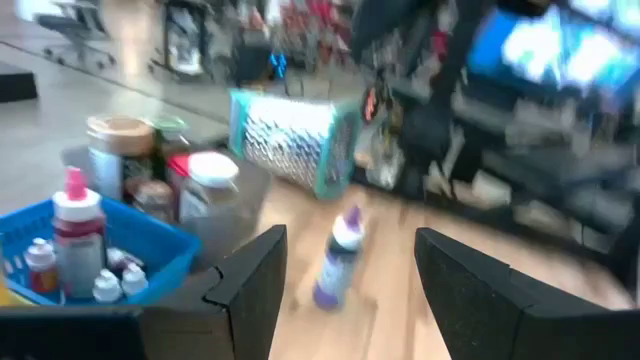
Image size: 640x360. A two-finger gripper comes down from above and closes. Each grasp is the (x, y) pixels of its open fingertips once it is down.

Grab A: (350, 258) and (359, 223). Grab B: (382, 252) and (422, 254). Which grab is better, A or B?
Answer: A

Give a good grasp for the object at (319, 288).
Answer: [[326, 234], [369, 240]]

